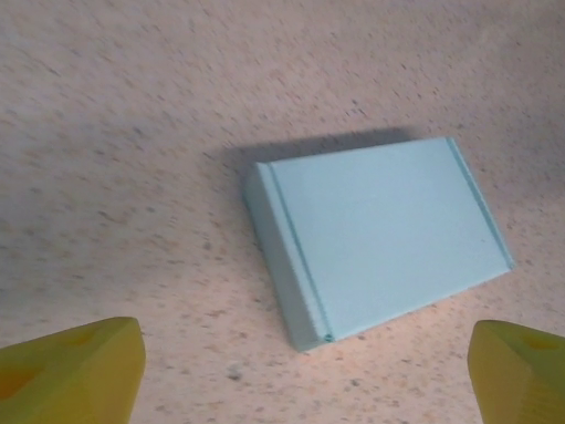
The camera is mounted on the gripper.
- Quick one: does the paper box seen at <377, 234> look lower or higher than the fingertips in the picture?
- higher
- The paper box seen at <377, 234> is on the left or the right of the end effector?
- right
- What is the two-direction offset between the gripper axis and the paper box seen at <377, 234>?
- right by 4.2 centimeters; down by 6.8 centimeters
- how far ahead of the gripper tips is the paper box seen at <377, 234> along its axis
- 14.4 centimeters
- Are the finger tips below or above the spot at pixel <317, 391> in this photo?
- above
